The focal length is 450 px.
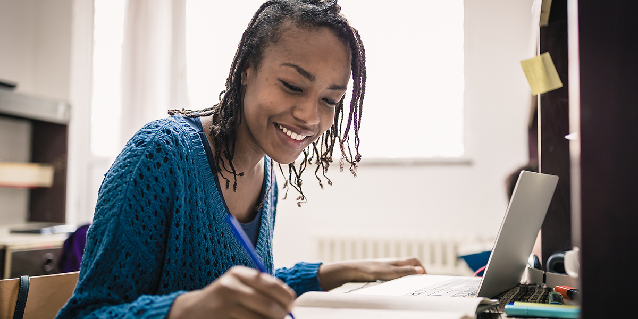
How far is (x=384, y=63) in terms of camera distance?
9.11ft

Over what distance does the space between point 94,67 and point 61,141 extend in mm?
646

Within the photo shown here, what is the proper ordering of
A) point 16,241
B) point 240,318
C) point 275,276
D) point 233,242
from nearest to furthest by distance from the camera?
point 240,318
point 233,242
point 275,276
point 16,241

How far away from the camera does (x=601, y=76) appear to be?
47 cm

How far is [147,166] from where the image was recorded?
0.67m

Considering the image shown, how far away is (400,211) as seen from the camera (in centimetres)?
271

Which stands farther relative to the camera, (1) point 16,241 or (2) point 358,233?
(2) point 358,233

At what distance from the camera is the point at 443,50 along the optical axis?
271 centimetres

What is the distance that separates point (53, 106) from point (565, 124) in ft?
8.78

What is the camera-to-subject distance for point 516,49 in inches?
102

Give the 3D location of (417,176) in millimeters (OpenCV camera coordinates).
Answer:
(588, 103, 2691)

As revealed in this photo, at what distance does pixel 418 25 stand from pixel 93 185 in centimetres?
243

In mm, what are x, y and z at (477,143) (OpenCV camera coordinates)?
(919, -94, 2623)

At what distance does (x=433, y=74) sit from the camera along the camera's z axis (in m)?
2.72

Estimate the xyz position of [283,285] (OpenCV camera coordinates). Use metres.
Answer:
(-0.03, 0.12, 0.43)

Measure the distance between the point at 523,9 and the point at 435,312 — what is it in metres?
2.48

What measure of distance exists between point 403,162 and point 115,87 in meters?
2.04

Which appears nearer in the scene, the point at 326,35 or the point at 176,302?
the point at 176,302

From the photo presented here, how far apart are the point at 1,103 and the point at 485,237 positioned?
2706 mm

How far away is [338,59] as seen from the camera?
2.72 feet

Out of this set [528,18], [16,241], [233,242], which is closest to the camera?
[233,242]

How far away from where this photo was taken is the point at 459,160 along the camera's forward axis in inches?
103

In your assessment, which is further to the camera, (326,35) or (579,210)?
(326,35)
